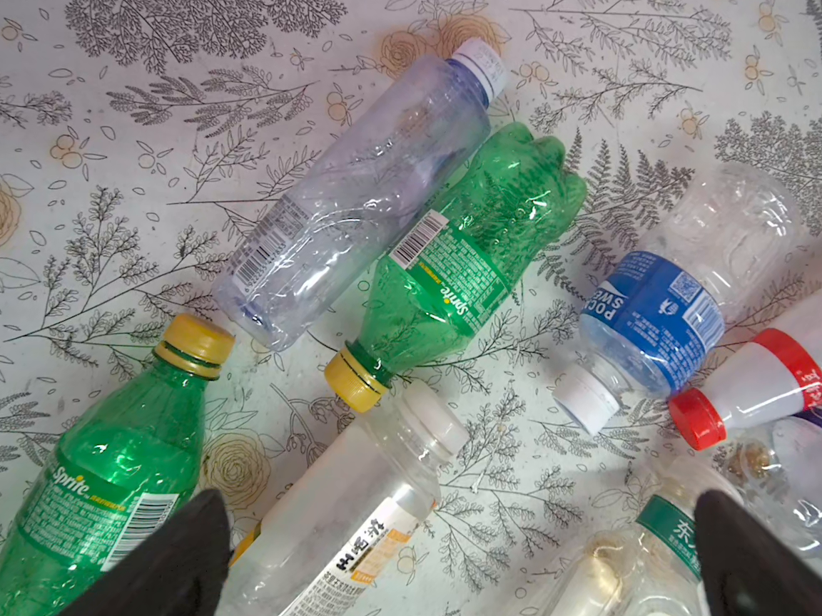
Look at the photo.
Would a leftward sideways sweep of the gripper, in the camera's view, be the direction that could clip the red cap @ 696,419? no
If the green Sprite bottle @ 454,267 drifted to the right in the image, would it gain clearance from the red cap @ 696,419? no
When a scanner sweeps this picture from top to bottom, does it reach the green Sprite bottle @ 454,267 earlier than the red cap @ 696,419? yes
